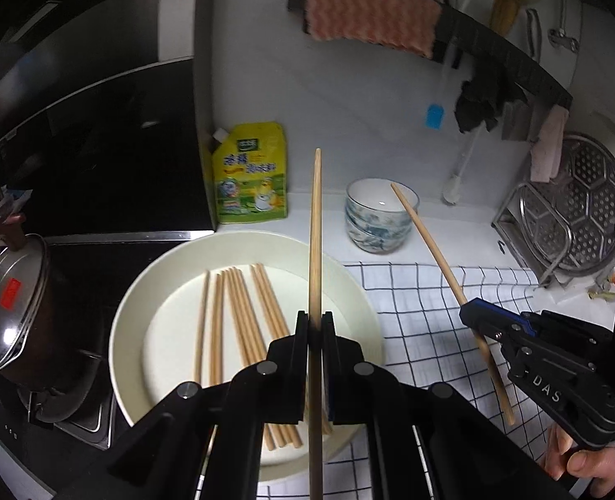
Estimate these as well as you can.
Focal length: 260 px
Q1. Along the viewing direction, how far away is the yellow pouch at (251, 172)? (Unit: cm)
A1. Depth: 41.0 cm.

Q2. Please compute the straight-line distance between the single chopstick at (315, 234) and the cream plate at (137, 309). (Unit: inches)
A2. Roughly 9.6 in in a straight line.

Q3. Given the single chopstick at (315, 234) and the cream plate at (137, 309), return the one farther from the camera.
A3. I'd go with the cream plate.

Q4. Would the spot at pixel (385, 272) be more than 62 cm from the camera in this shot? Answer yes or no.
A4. no

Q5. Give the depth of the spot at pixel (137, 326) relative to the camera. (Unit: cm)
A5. Maybe 24.6 cm.

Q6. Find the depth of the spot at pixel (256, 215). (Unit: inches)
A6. 17.6 in from the camera.

